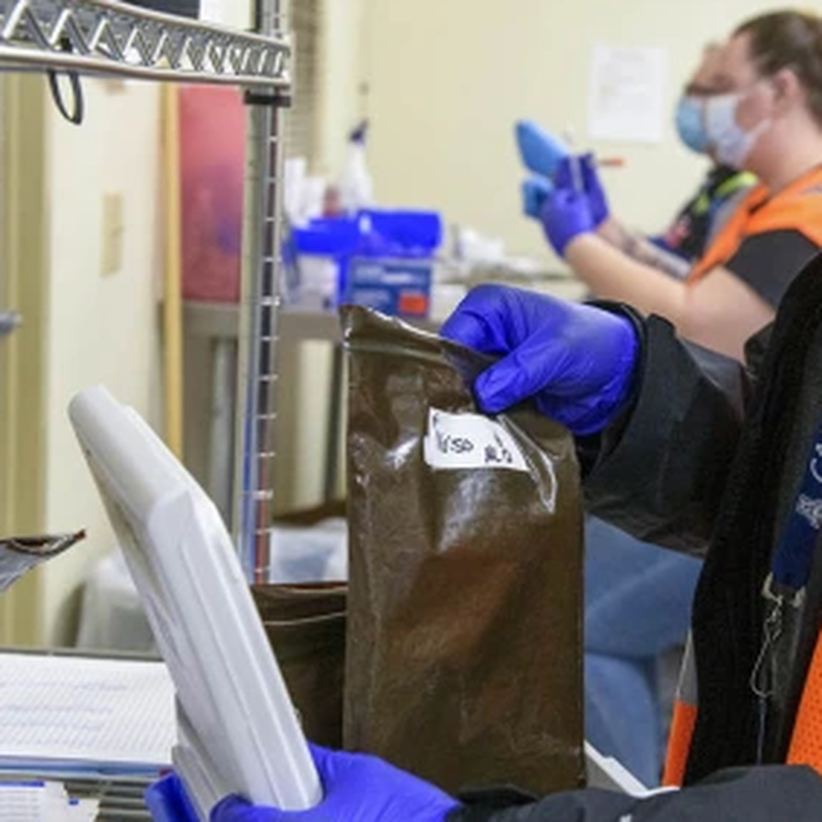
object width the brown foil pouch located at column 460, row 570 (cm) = 13
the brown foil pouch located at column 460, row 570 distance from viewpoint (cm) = 141
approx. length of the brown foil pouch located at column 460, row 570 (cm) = 27
